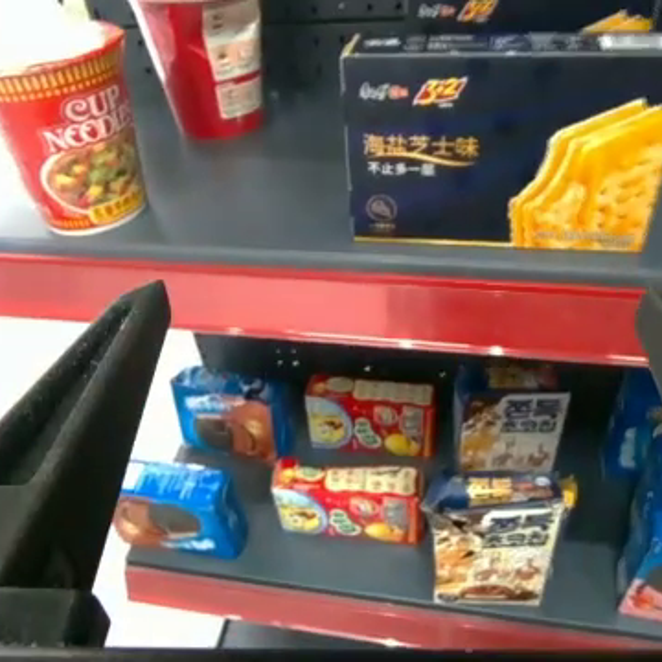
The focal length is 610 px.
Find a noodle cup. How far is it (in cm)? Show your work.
Pixel: (57, 120)
Edge pixels: (44, 55), (122, 223)
Span in pixels = √((122 − 44)² + (223 − 55)²) = 185 px
Actual span ≈ 10.4 cm
Distance = focal length × actual span / span in pixels = 610 × 10.4 / 185 = 34.3 cm
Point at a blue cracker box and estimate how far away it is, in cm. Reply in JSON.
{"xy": [512, 138], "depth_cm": 30.2}
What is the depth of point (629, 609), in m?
0.574
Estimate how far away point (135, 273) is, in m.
0.366
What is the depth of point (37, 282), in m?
0.386
